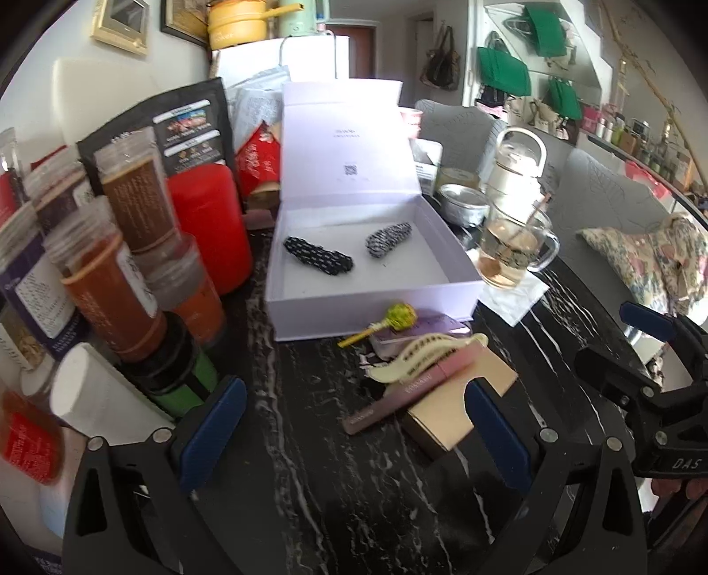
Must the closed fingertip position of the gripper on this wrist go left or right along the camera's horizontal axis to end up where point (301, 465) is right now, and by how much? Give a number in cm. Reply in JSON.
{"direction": "left", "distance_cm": 4.1}

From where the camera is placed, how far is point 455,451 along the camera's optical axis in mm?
193

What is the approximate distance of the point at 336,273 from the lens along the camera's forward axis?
0.340 meters

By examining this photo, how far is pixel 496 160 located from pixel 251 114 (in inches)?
19.96

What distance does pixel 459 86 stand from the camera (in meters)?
1.448

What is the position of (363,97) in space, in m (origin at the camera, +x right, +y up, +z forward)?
(0.022, 0.387, 0.416)

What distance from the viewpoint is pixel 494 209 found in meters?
0.277

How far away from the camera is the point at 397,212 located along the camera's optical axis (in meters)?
0.426

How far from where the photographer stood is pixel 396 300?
0.256 m

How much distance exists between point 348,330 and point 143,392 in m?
0.208

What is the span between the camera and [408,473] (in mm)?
183

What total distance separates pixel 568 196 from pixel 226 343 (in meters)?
0.769

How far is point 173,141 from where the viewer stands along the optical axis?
0.847 feet

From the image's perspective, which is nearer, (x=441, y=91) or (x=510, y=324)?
(x=510, y=324)

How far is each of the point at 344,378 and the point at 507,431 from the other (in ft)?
0.621

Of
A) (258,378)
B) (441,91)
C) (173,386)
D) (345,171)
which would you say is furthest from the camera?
(441,91)

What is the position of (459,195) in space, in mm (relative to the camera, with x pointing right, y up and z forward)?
(207, 200, 468)

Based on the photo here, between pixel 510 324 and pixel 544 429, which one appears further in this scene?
pixel 510 324

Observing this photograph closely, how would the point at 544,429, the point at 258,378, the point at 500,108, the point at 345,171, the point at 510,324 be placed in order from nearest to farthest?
the point at 544,429
the point at 258,378
the point at 510,324
the point at 345,171
the point at 500,108

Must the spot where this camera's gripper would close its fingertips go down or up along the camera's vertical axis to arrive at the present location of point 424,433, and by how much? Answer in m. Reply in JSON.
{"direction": "down", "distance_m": 0.064}

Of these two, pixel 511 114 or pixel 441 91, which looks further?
pixel 441 91

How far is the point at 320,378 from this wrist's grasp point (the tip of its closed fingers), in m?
0.127

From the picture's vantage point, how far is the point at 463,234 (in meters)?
0.430

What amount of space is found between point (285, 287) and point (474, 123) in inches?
29.24

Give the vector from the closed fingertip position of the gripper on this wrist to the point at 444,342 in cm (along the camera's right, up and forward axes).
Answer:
(7.5, 0.0, 8.0)

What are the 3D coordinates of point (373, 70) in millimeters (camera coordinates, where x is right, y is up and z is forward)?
(283, 3136, 2740)
